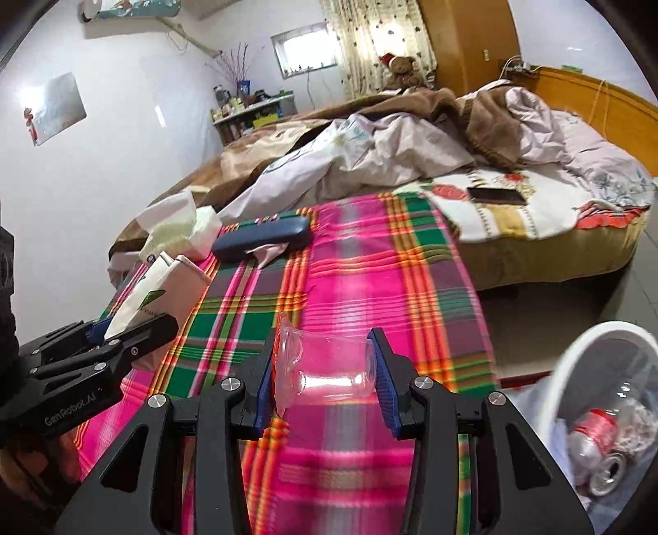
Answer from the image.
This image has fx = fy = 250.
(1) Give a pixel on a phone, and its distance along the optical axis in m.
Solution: x=496, y=195, 0.50 m
